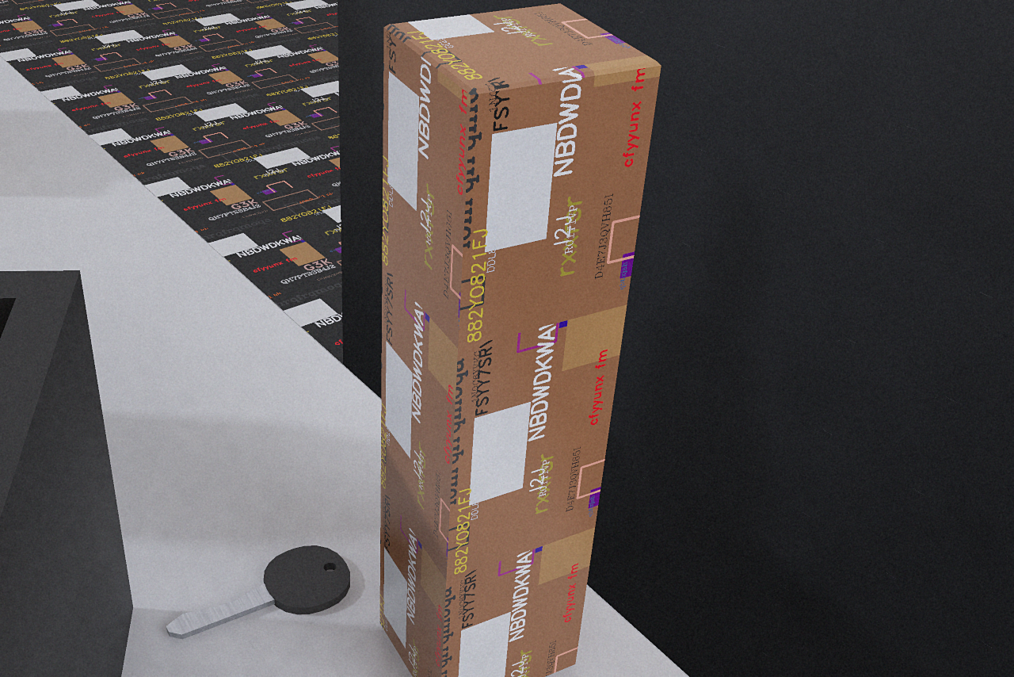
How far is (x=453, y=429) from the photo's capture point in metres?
0.276

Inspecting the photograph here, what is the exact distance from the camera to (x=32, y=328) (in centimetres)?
27.4

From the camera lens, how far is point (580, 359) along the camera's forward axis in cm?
28.5

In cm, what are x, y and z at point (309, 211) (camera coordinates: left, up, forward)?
(31.8, 20.4, 190.5)

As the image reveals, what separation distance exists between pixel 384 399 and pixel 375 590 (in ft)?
0.294

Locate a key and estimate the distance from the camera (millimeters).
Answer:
(282, 588), 369 millimeters

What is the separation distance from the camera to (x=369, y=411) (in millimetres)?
451

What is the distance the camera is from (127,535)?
38.8 cm

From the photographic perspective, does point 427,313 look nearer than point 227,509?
Yes

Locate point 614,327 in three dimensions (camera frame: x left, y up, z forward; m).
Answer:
(-0.026, 0.003, 0.286)

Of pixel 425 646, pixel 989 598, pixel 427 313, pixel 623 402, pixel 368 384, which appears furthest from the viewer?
pixel 368 384

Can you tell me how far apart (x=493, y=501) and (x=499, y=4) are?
58.9 centimetres

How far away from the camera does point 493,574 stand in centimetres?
31.2

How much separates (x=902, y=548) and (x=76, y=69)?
206.5cm

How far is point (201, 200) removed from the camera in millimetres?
1912

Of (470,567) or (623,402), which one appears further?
(623,402)

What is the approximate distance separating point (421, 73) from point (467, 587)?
0.446ft

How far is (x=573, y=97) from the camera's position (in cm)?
24.3
